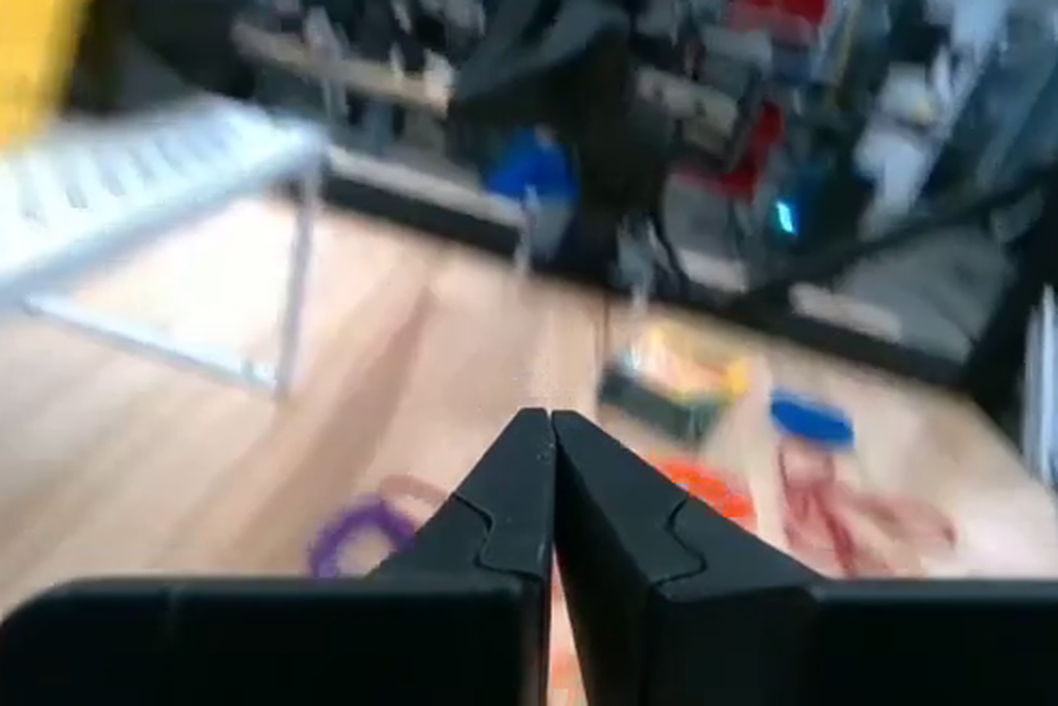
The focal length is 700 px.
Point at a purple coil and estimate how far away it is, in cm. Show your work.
Pixel: (370, 516)
Opposite edges: (309, 556), (403, 516)
Span in the image = √((403 − 309)² + (556 − 516)²) = 102 px
Physical span ≈ 4.5 cm
Depth = focal length × physical span / span in the image = 700 × 4.5 / 102 = 30.9 cm
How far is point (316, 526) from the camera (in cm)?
29.2
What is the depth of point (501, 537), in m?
0.066
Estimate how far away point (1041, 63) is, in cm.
320.9
